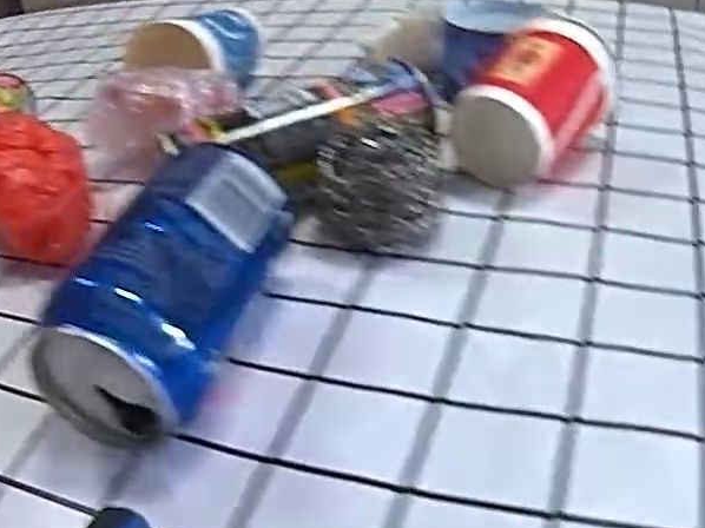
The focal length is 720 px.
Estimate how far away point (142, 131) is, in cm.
35.8
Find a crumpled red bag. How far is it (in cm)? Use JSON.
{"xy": [31, 185], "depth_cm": 29.6}
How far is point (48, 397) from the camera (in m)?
0.216
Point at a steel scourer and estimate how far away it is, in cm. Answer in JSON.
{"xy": [376, 185], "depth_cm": 28.8}
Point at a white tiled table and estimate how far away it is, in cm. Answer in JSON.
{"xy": [467, 508], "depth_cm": 21.1}
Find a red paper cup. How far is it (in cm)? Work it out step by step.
Location: (538, 98)
Edge pixels: (487, 67), (579, 146)
Apparent span = sqrt((579 - 487)^2 + (146 - 67)^2) = 121 px
Real span ≈ 5.9 cm
Depth = focal length * real span / apparent span = 720 * 5.9 / 121 = 35.1 cm
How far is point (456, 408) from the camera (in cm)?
24.2
